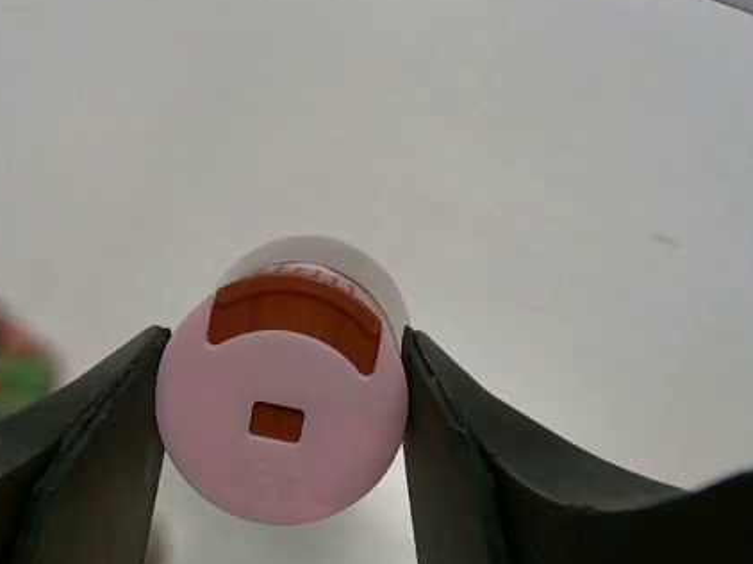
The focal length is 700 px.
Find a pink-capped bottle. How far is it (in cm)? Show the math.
Position in the image: (282, 384)
Edges: (157, 381), (404, 381)
Apparent size = 404 − 157 = 247 px
True size ≈ 4.4 cm
Depth = focal length × true size ÷ apparent size = 700 × 4.4 ÷ 247 = 12.5 cm
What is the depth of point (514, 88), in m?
0.503
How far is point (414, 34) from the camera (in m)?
0.523
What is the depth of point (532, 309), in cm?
43.5
